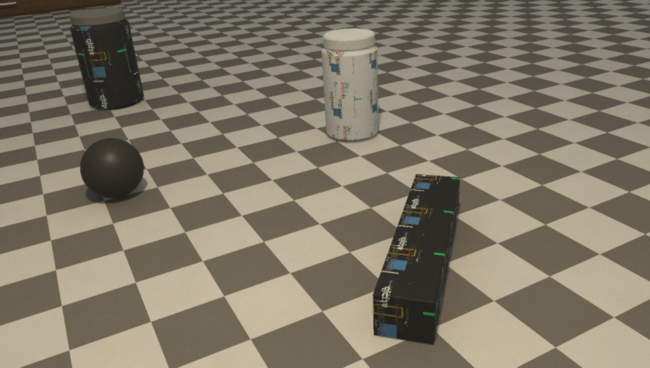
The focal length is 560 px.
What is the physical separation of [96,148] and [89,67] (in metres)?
0.348

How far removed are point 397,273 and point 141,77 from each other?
0.846 meters

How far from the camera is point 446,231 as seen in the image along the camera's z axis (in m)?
0.458

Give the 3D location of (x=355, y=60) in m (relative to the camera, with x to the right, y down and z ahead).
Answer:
(0.037, -0.151, 0.685)

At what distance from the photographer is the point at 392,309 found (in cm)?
39.1

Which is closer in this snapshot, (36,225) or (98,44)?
(36,225)

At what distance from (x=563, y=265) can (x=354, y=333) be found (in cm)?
19.3

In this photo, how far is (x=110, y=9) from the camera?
90.4 cm

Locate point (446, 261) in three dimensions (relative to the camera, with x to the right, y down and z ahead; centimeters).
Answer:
(9.8, 6.2, 45.1)

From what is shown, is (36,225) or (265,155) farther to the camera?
(265,155)

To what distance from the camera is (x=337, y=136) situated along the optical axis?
0.736m

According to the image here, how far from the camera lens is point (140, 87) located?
0.944 m

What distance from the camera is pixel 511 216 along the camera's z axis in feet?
1.793

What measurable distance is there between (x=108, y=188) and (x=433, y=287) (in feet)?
1.234

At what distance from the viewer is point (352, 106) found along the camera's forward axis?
0.711m

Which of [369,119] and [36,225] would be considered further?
[369,119]

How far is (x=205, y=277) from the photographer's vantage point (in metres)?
0.483
